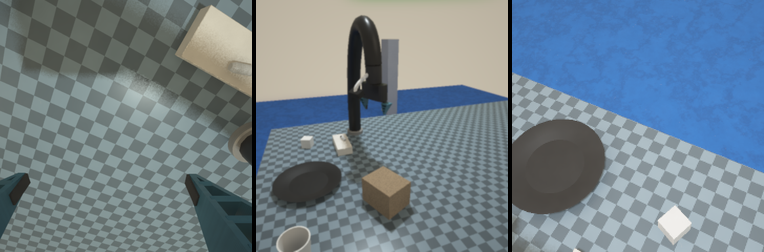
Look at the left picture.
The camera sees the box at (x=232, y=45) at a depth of 232 mm.
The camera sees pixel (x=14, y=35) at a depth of 253 mm.
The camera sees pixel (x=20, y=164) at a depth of 371 mm.
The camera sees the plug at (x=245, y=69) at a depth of 232 mm.
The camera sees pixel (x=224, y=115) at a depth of 319 mm.
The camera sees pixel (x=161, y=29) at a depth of 252 mm.
